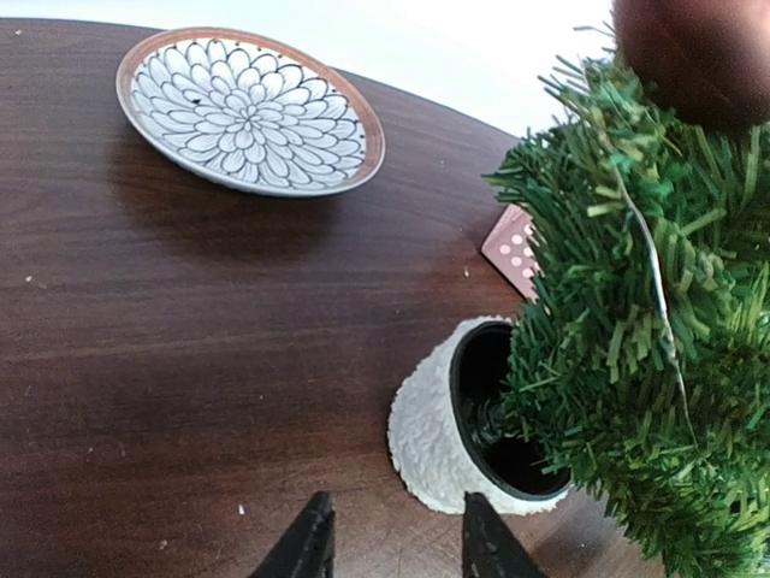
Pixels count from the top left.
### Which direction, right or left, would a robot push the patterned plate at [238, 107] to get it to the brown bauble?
Right

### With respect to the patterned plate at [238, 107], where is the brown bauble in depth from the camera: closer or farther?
Closer

